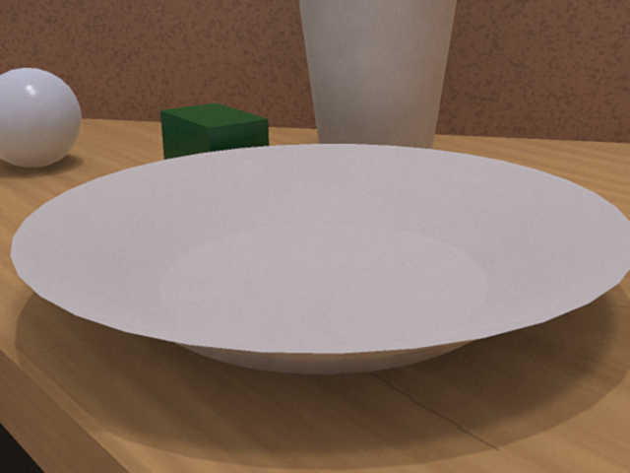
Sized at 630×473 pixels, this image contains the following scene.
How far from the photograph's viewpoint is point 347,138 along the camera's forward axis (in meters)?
0.329

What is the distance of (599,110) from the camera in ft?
1.282

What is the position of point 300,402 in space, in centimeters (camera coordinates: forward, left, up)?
(17.7, 0.3, -3.6)

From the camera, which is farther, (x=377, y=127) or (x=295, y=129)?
(x=295, y=129)

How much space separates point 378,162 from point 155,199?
8.0 centimetres

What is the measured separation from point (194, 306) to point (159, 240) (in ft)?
0.141

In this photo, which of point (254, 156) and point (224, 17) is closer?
point (254, 156)

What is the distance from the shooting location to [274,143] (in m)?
0.401

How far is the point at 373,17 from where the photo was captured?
11.98 inches

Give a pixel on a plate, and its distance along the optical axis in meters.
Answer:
[323,253], 0.249 meters

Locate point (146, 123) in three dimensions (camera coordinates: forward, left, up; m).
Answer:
(0.448, 0.092, 0.061)

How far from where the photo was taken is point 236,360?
7.25 inches

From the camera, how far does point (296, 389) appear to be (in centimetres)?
18.2

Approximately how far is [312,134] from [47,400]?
0.255m

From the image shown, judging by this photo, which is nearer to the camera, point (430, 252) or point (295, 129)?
point (430, 252)

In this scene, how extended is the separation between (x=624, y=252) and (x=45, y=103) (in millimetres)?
243

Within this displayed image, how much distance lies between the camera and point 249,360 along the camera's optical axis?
180 mm

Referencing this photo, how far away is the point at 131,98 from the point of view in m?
0.451
